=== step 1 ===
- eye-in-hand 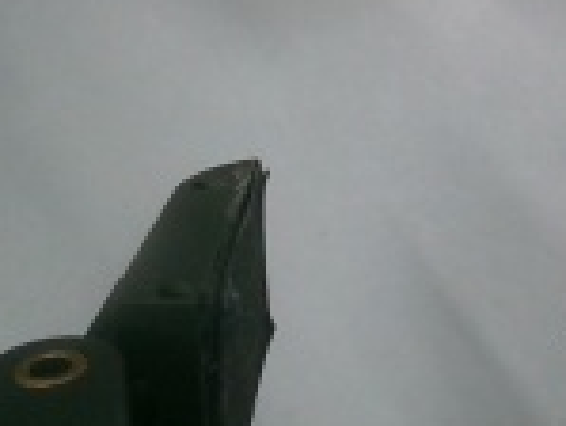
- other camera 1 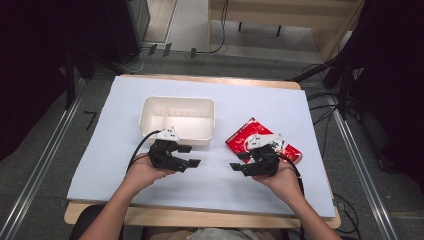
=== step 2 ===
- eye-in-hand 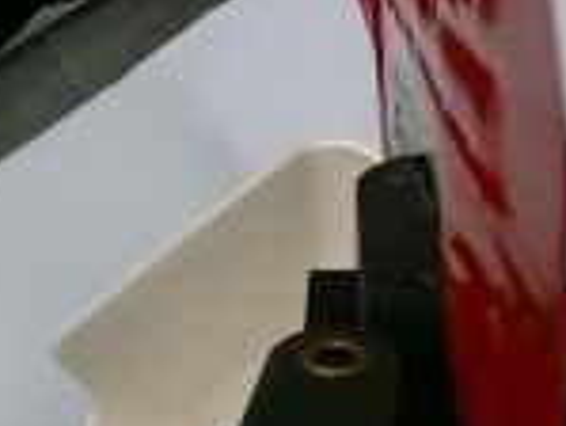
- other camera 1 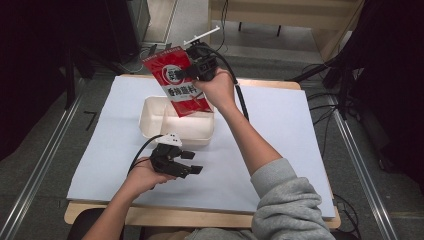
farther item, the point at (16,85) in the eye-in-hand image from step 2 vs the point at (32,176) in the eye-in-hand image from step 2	the point at (16,85) in the eye-in-hand image from step 2
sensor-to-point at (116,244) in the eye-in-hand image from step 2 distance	40.1cm
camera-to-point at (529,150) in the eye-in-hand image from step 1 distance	16.7cm
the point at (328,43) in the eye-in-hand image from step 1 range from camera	19.3cm
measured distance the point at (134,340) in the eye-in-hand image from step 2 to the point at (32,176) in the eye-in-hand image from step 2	17.8cm
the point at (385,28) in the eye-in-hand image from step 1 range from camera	19.0cm
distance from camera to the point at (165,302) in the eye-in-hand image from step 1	7.5cm
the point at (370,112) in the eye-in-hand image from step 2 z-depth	39.1cm
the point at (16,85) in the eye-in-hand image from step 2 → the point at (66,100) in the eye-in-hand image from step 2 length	11.5cm
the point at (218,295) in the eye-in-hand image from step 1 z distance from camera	7.8cm
